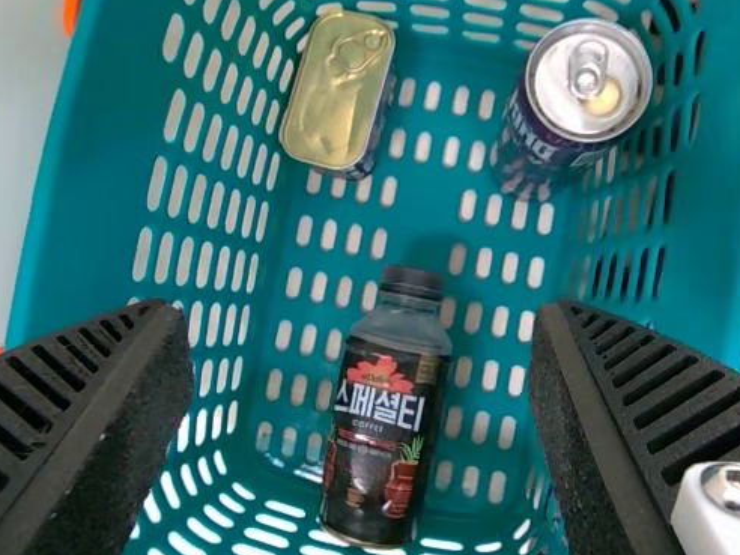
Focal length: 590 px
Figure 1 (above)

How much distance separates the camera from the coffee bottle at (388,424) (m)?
0.332 metres.
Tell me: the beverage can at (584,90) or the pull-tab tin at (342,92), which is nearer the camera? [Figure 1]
The beverage can.
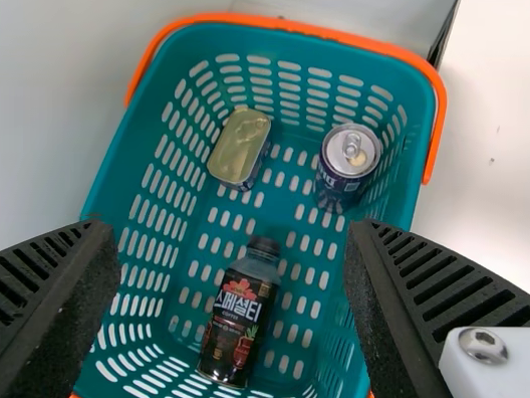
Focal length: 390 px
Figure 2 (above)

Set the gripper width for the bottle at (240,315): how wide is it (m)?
0.063 metres.
